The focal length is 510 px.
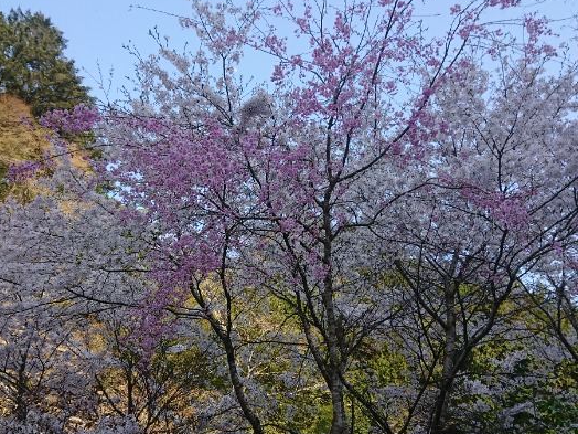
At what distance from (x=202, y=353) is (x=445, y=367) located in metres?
3.27

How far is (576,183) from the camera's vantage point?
18.7ft

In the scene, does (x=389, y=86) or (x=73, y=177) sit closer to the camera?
(x=389, y=86)

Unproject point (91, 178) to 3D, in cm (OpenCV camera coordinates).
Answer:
(-240, -47, 609)

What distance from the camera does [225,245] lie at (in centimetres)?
510

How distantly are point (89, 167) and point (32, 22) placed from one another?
22874 mm

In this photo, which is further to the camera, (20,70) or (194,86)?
(20,70)

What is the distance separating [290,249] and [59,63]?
72.9ft

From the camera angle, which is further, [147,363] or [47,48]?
[47,48]

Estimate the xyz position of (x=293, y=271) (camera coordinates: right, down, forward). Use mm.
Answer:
(48, 559, 5251)

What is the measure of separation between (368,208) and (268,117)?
1.75 meters

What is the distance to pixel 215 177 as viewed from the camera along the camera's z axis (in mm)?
4778

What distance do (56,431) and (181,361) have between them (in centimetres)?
242

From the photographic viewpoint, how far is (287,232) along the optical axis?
4877mm

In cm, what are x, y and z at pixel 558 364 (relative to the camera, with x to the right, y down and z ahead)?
(410, 225, 781)

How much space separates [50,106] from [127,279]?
690 inches

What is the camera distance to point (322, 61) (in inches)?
193

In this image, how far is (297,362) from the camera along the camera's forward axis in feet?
26.7

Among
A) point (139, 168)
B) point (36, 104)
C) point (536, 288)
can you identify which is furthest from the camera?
point (36, 104)

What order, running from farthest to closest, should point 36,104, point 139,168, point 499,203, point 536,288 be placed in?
1. point 36,104
2. point 536,288
3. point 139,168
4. point 499,203

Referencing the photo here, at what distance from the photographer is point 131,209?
5586 millimetres

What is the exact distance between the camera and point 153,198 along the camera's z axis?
534cm

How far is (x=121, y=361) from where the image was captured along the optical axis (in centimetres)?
648
